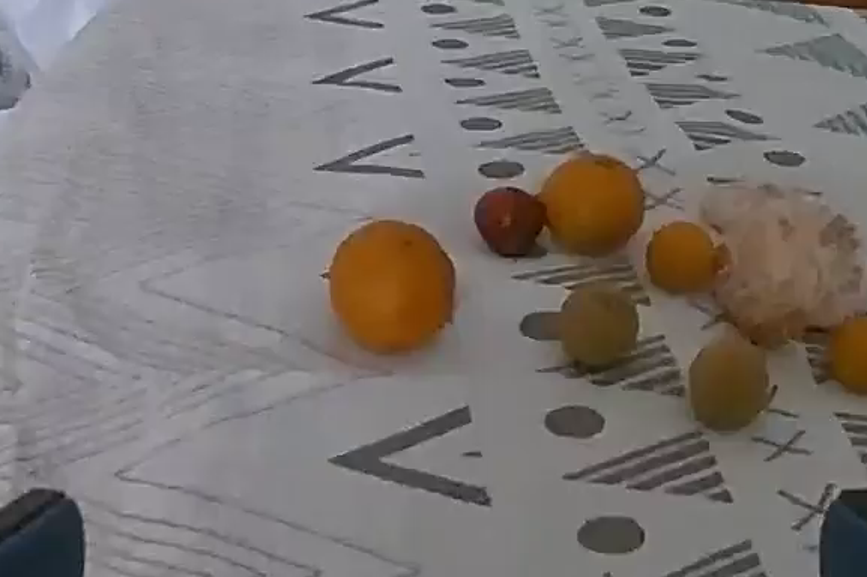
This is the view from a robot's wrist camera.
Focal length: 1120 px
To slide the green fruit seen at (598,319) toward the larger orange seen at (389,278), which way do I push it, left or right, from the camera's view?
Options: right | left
left
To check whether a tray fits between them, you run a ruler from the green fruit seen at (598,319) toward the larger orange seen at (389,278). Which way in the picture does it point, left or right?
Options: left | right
left
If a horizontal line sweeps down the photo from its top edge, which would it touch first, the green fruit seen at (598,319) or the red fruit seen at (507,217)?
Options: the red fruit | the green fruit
the red fruit
